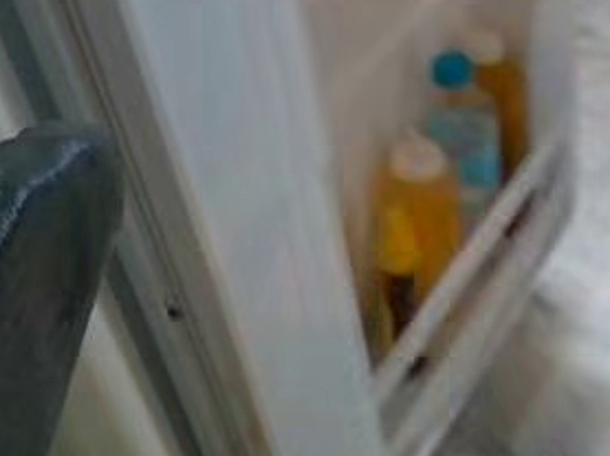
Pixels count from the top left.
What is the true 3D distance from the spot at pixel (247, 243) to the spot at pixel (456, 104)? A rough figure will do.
10 inches
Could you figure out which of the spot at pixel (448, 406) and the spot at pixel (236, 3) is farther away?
The spot at pixel (448, 406)
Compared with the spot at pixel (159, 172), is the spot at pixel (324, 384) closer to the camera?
No
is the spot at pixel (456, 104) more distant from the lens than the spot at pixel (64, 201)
Yes
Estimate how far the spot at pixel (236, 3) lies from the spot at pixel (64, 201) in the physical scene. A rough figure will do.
12 inches
